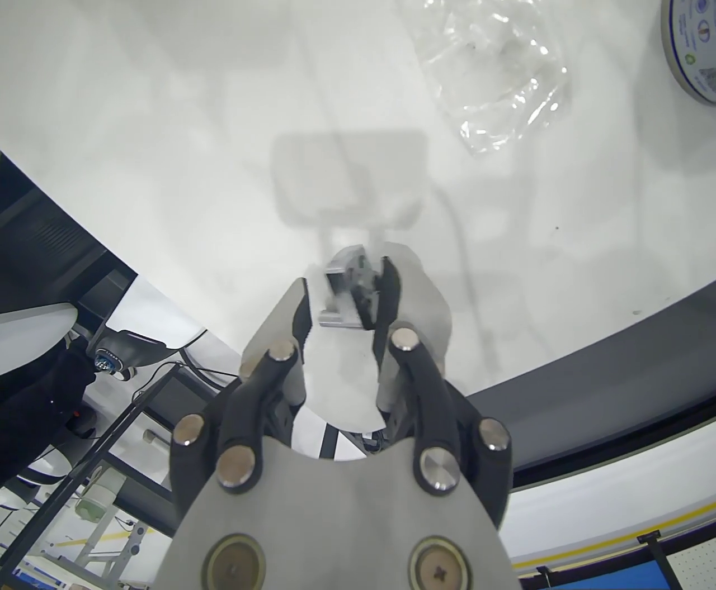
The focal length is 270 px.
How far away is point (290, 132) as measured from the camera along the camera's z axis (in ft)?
0.369

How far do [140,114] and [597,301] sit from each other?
0.783 ft

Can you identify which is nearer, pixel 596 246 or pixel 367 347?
pixel 596 246

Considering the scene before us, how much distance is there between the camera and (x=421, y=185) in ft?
0.376

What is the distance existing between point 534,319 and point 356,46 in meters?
0.150

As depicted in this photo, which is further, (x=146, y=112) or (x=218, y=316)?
(x=218, y=316)

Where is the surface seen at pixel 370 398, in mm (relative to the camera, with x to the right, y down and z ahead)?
(15, 80, 190)

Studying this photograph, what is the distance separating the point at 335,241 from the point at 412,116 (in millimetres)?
64

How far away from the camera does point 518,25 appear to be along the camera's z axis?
3.27 inches

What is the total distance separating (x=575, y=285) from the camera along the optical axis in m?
0.124

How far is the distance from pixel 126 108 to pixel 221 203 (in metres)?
0.060

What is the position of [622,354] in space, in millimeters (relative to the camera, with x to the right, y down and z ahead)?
(412, 102, 366)

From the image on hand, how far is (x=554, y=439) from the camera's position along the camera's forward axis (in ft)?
1.510

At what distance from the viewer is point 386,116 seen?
0.104m

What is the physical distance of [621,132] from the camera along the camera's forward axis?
0.092m

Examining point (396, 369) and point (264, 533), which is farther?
point (396, 369)

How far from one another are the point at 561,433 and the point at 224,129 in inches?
25.56

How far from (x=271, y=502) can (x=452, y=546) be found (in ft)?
0.119

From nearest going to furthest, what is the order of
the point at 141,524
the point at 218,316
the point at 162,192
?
the point at 162,192, the point at 218,316, the point at 141,524

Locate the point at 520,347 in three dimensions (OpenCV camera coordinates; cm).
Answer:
(9.8, 3.5, 14.8)

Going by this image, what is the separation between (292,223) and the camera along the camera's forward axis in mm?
133

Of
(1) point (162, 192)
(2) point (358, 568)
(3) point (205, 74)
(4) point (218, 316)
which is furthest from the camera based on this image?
(4) point (218, 316)

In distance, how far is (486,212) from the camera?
0.378ft
